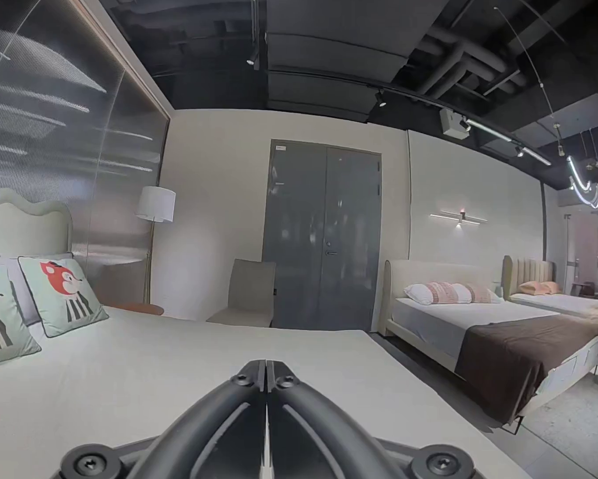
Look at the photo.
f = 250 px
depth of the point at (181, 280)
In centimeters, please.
Roughly 270 cm from the viewpoint.
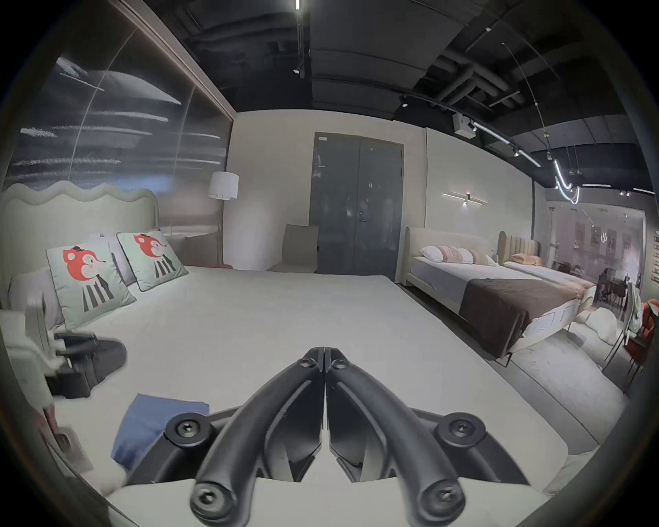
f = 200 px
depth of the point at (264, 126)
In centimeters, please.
Roughly 249 cm from the viewpoint.
